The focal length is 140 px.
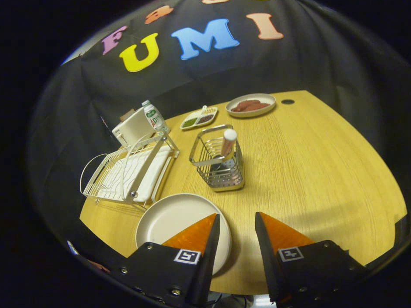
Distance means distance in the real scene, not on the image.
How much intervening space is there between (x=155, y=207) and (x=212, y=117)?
42.7 cm

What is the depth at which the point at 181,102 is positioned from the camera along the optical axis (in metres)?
0.839

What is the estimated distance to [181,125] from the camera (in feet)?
1.990

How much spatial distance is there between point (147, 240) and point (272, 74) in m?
0.983

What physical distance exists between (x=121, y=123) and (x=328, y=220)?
0.737 meters

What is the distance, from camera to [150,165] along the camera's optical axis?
443mm

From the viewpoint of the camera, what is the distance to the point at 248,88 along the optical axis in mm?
733

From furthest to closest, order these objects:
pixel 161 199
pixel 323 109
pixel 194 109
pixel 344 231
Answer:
pixel 194 109, pixel 323 109, pixel 161 199, pixel 344 231

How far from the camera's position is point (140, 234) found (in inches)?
9.07

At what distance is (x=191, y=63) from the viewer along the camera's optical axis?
2.181 ft

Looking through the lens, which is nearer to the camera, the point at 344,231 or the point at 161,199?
the point at 344,231

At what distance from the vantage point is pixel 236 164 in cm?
22.5

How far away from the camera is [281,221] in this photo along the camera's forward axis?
167mm

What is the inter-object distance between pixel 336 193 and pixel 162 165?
1.382ft

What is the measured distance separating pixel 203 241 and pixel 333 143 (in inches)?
13.25

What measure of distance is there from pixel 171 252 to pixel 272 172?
24.2 centimetres

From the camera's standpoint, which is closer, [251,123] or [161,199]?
[161,199]

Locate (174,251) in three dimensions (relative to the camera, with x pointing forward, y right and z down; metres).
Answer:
(0.067, -0.024, 0.068)

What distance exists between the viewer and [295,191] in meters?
0.195

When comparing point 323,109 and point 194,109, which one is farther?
point 194,109

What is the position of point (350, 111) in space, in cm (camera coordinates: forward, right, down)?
(47.0, 82.4, -32.0)

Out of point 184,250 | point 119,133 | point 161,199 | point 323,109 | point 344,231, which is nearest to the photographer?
point 184,250

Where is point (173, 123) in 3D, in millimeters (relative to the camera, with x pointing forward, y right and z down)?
(722, -174, -181)
